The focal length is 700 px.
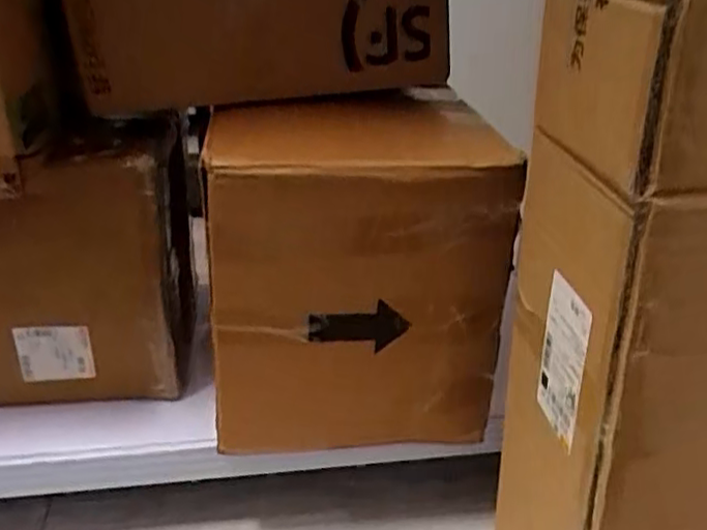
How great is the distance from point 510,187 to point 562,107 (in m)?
0.16

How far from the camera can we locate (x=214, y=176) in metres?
0.64

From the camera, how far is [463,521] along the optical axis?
89.1cm

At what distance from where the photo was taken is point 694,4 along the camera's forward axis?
0.36m

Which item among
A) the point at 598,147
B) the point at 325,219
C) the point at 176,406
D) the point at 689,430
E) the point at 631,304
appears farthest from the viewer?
the point at 176,406

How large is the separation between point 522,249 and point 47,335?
1.769ft

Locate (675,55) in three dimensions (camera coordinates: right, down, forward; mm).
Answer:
(177, -115, 378)

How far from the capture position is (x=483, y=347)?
2.476ft

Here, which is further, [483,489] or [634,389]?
[483,489]

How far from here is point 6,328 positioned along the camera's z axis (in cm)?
80.5

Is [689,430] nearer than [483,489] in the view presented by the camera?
Yes

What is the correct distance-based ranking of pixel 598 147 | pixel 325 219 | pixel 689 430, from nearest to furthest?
pixel 689 430 → pixel 598 147 → pixel 325 219

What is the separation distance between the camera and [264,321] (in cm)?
71.4

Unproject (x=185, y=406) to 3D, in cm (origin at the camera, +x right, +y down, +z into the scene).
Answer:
(-20.4, 17.3, 87.1)

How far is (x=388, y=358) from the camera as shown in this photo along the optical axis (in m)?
0.74

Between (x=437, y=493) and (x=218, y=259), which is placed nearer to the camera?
(x=218, y=259)

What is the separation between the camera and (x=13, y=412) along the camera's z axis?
842 millimetres

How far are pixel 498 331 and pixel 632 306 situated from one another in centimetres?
31.4

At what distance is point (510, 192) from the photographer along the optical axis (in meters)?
0.69

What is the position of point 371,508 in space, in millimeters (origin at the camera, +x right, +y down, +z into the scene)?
(23, 316, 913)

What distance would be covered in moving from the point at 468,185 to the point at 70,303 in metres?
0.47

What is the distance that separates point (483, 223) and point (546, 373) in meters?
0.18

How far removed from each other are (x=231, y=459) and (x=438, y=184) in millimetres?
397
